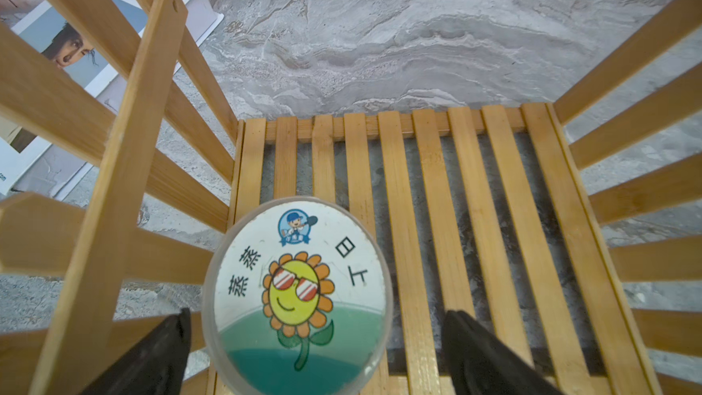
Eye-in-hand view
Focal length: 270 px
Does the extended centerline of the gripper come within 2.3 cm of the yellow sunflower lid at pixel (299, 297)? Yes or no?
Yes
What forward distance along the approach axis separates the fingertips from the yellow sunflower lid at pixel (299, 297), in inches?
Roughly 0.6 in.
